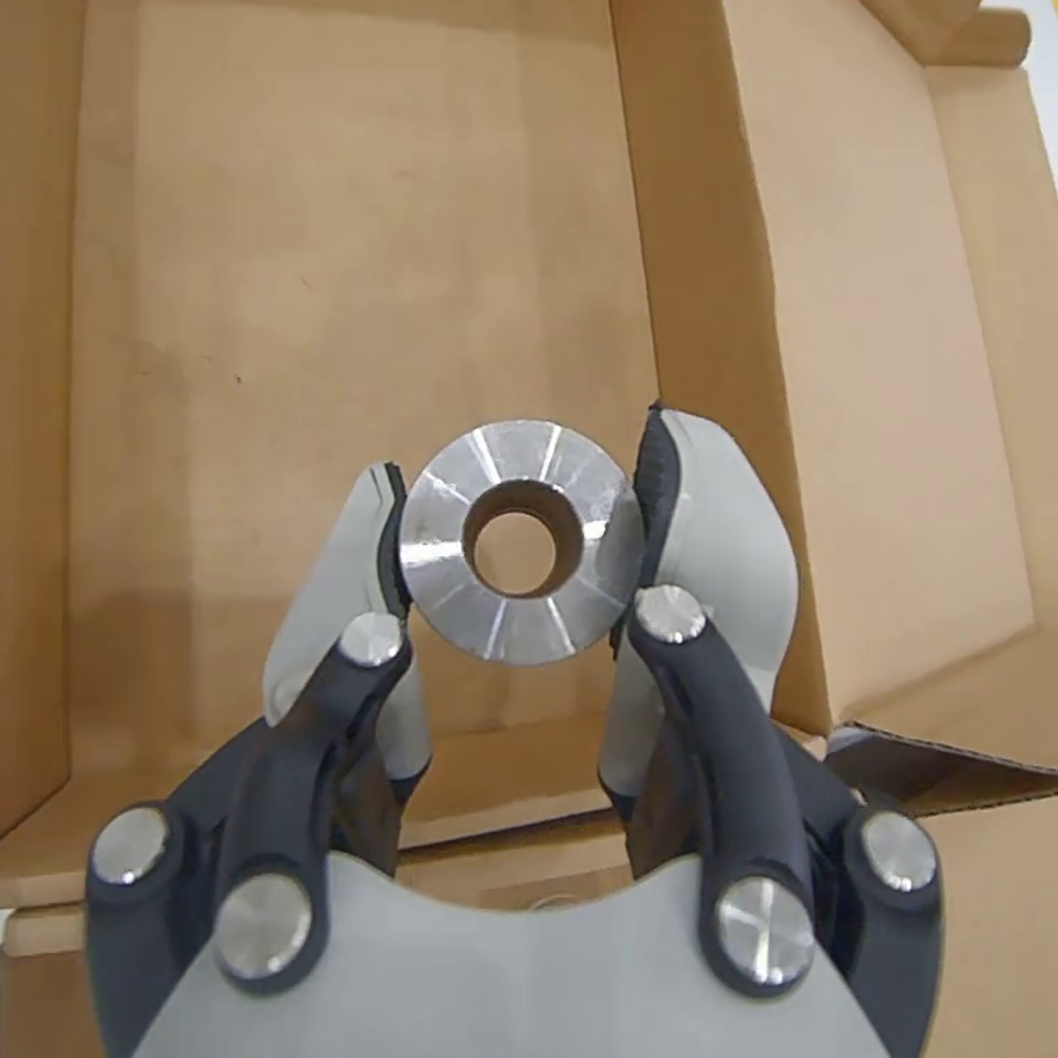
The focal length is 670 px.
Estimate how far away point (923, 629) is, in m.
0.227
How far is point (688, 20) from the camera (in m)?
0.234
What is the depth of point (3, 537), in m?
0.160
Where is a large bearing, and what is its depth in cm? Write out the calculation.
Position in the image: (533, 466)
Endpoints: (521, 421), (521, 664)
Apparent size = 664 - 421 = 243 px
Real size ≈ 4.1 cm
Depth = focal length * real size / apparent size = 670 * 4.1 / 243 = 11.3 cm
